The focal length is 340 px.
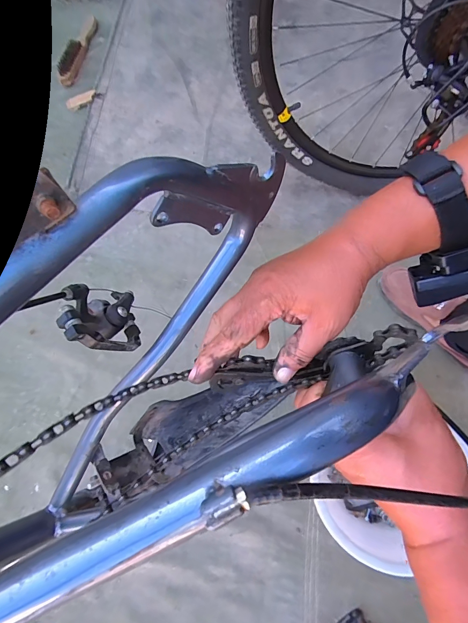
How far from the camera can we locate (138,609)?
552mm

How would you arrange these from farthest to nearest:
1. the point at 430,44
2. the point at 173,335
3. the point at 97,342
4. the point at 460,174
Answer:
the point at 430,44 → the point at 173,335 → the point at 97,342 → the point at 460,174

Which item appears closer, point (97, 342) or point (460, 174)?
point (460, 174)

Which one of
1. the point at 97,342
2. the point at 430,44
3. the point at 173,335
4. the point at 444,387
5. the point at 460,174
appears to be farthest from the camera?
the point at 444,387

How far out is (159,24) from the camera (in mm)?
969

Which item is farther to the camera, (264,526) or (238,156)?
(238,156)

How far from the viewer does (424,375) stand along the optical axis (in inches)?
25.45

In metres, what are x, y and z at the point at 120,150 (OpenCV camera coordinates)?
(-0.289, -0.412, 0.857)

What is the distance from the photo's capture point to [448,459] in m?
0.230

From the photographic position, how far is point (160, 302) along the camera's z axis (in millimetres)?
729

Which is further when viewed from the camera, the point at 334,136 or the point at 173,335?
the point at 334,136

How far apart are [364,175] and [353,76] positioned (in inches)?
13.62

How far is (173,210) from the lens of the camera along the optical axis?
0.638 feet

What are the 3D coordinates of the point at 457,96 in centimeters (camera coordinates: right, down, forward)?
(30.5, -29.3, 45.8)

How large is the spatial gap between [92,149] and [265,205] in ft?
2.610

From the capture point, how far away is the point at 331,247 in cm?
25.0

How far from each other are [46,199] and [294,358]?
19.2 cm

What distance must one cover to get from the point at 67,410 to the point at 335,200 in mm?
737

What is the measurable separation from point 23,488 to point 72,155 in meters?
0.745

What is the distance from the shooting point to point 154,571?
57.1cm

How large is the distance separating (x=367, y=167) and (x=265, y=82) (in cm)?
28.5

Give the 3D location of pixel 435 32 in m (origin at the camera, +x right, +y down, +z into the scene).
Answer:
(0.268, -0.373, 0.448)

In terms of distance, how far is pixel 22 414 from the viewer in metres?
0.669
